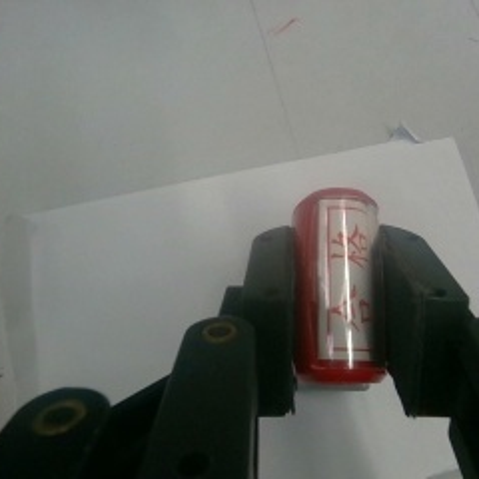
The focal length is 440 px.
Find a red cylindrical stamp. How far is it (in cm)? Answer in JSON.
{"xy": [340, 358], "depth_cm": 8.3}
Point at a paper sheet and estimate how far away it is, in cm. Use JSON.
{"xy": [134, 256], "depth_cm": 13.8}
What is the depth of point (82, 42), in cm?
16.8
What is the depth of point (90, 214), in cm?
14.1
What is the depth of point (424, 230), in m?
0.15
